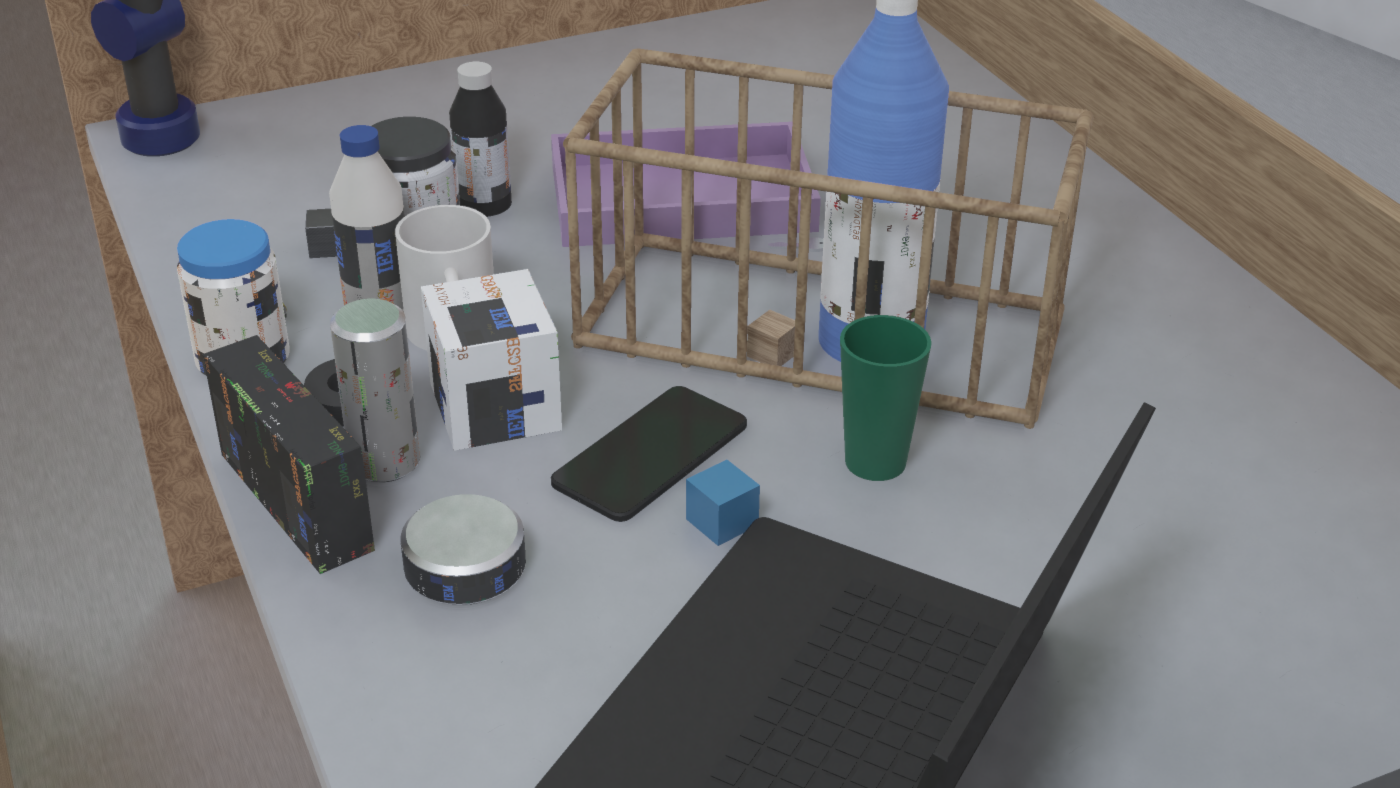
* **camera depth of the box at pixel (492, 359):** 133 centimetres
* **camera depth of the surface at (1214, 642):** 121 centimetres
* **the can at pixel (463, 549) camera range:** 123 centimetres
